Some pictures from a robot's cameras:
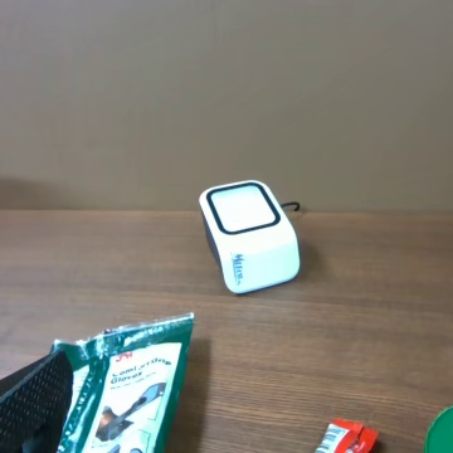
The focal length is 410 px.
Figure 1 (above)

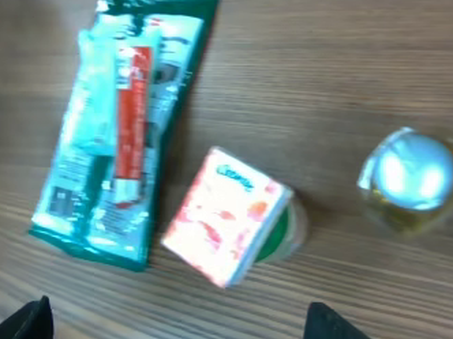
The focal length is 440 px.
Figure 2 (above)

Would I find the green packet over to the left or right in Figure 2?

left

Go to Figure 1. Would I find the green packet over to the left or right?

left

